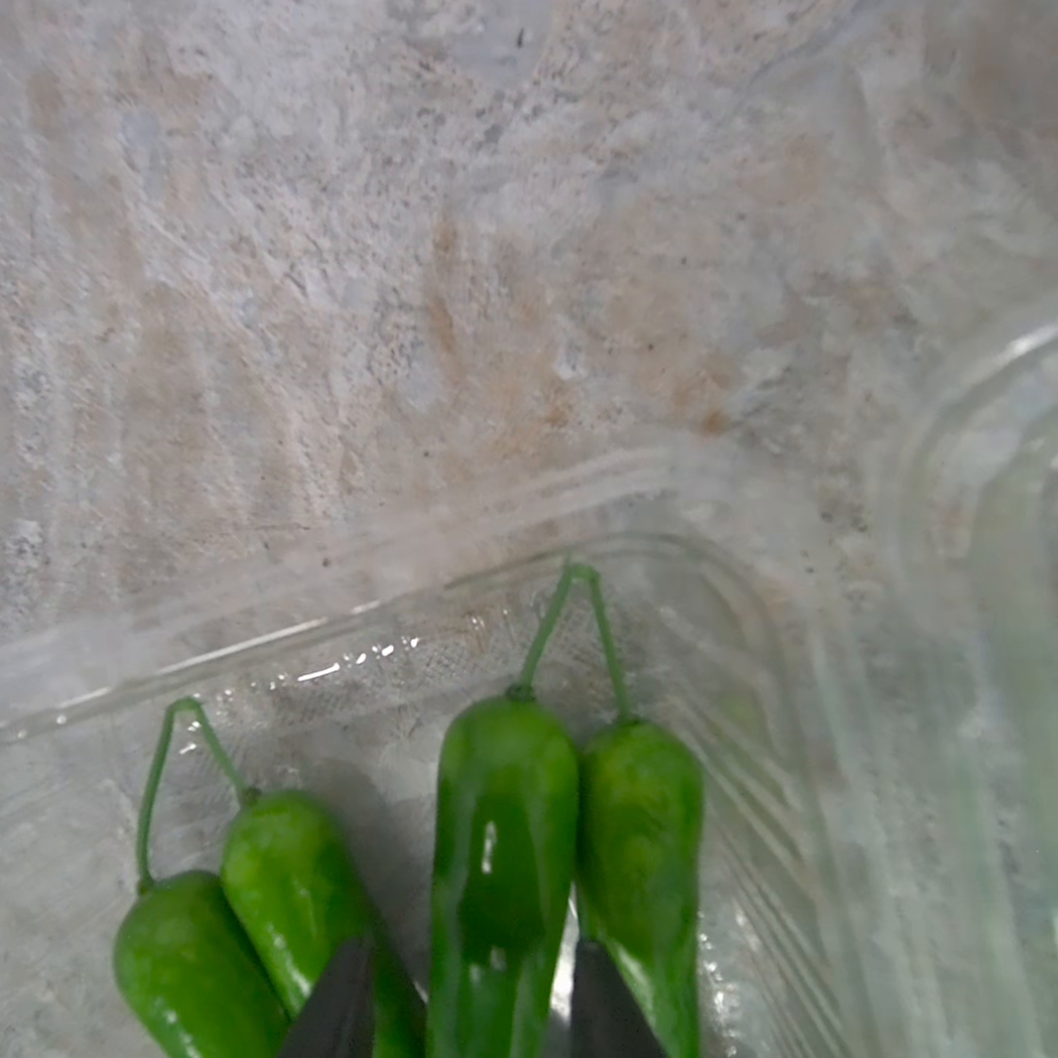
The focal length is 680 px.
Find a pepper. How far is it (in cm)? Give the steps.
Position in the image: (509, 762)
Edges: (433, 877), (571, 886)
Span in pixels = sqrt((571 - 433)**2 + (886 - 877)**2) = 138 px
Real span ~ 2.2 cm
Distance = focal length * real span / span in pixels = 680 * 2.2 / 138 = 10.8 cm
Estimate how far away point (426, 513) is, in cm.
12.9
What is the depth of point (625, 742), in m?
0.113
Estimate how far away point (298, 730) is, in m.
0.138
